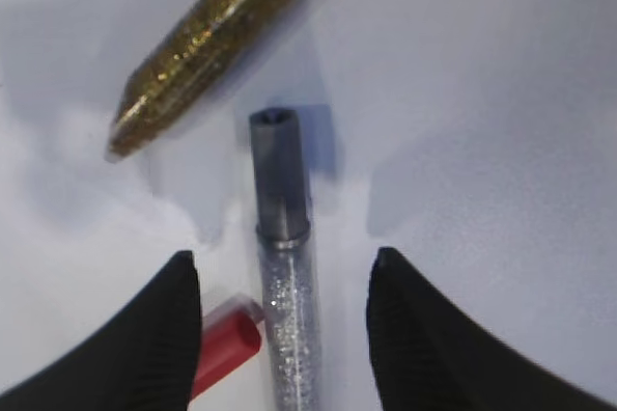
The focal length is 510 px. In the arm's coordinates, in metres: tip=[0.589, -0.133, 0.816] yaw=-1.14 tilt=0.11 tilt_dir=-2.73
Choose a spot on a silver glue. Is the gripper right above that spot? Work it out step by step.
Silver glue: at (287, 291)
Going straight down, the gripper lands at: (282, 253)
Offset right in the picture ~ 0.001 m
Offset up in the picture ~ -0.012 m
Picture right, in the arm's axes = (cos(yaw), sin(yaw)) = (cos(-1.14), sin(-1.14)) = (0.418, -0.909)
Picture up, in the arm's axes = (-sin(yaw), cos(yaw)) = (0.909, 0.418)
Move = offset right * picture right + offset up * picture up = 0.001 * (0.418, -0.909) + (-0.012) * (0.909, 0.418) = (-0.010, -0.006) m
Target = tip + move = (0.589, -0.133) + (-0.010, -0.006) = (0.579, -0.139) m
Length of the move = sqrt((-0.010)**2 + (-0.006)**2) = 0.012 m
Lined up (within 0.02 m)? 0.012 < 0.02, so yes
